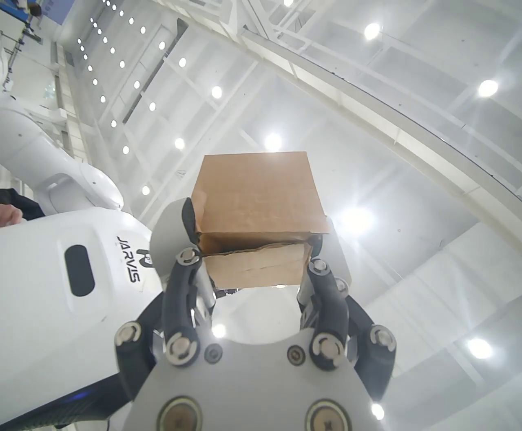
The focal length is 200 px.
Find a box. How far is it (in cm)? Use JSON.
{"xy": [258, 208], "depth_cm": 11.3}
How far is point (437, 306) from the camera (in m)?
3.20
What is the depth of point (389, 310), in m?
3.52
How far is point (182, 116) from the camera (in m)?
7.07
